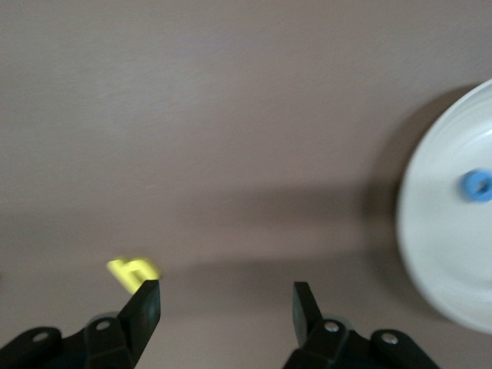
**What lateral offset do the fingertips have to make up to be aligned with the plate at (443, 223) (cm)?**
right 16.6

**Would the jaws have to travel up or down in the wrist-cam image to be aimed directly at the plate?**
up

**How far forward must the end effector still travel before its fingertips draw even with the plate (cm)? Number only.**
7.1

